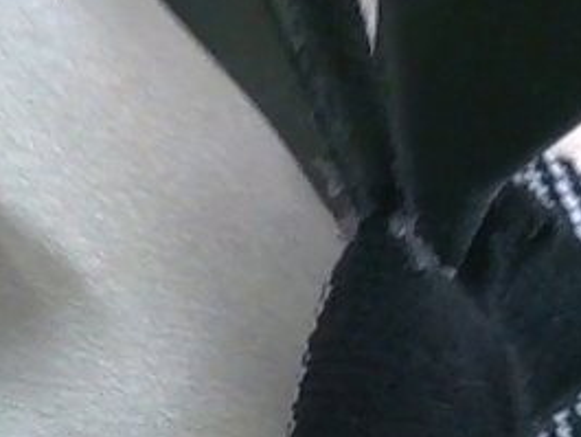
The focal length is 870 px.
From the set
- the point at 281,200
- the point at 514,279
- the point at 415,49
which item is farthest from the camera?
the point at 281,200

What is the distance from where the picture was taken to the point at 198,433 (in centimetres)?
11.2

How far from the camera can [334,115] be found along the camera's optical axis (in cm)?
7.0

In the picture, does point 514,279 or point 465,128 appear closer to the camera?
point 465,128

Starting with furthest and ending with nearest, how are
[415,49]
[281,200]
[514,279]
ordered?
[281,200] > [514,279] > [415,49]

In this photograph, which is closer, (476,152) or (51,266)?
(476,152)

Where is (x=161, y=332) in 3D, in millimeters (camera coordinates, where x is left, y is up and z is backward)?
(17, -15, -113)

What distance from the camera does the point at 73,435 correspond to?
0.107 m

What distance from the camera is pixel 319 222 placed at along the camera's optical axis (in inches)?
4.92

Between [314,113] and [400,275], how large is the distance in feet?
0.068

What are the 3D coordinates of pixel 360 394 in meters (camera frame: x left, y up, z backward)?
(-0.006, -0.016, -0.078)

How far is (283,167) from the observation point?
0.125 m

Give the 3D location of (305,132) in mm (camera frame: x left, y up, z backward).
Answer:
(-1, 7, -76)

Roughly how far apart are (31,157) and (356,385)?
0.185ft

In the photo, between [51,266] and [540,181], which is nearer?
[51,266]

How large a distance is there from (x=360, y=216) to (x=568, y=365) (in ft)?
0.130

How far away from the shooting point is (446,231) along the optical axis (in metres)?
0.082

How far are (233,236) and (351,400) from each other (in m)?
0.046

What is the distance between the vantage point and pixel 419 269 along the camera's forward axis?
0.276 feet

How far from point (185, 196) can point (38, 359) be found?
2.8 cm

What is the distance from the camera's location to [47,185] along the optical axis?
11.3 cm

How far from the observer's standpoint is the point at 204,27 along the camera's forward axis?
6.6 centimetres
